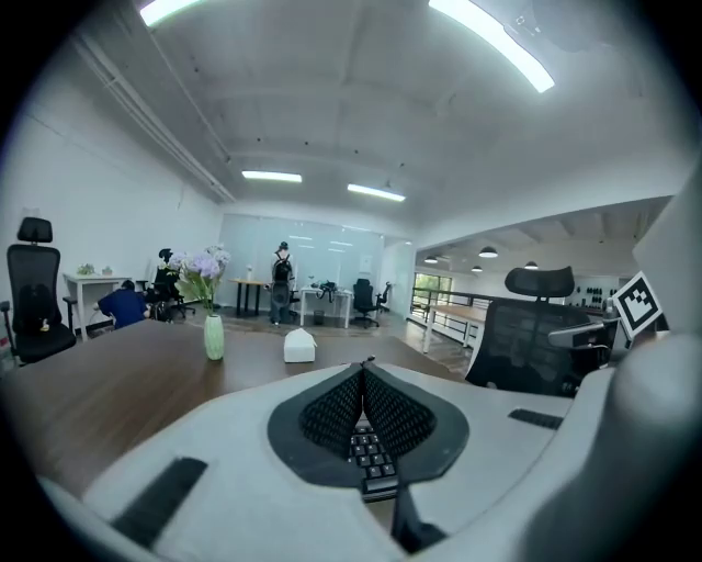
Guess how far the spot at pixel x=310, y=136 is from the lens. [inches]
Estimated at 94.4 in.

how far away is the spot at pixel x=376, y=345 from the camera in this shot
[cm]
About 65.3 cm from the camera.

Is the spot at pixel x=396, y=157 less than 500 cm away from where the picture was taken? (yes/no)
Yes.

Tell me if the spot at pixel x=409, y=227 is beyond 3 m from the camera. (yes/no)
Yes.

